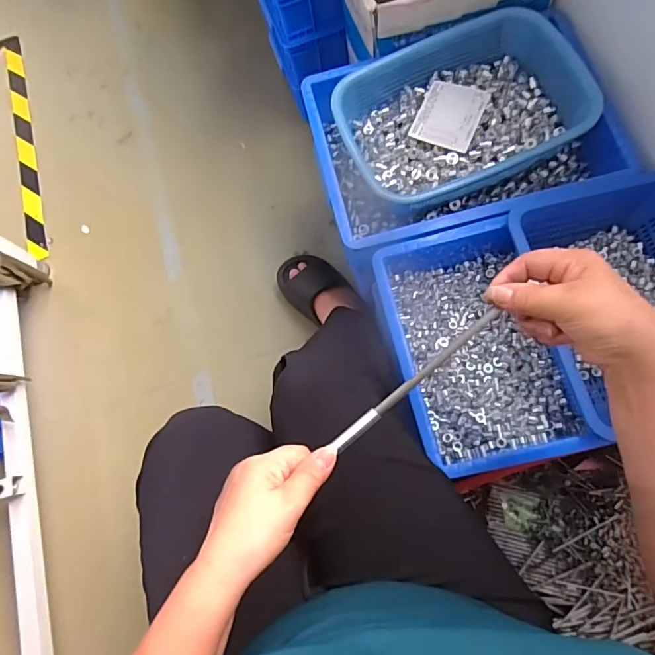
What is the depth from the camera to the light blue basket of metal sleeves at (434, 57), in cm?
70.3
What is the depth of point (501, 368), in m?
0.59
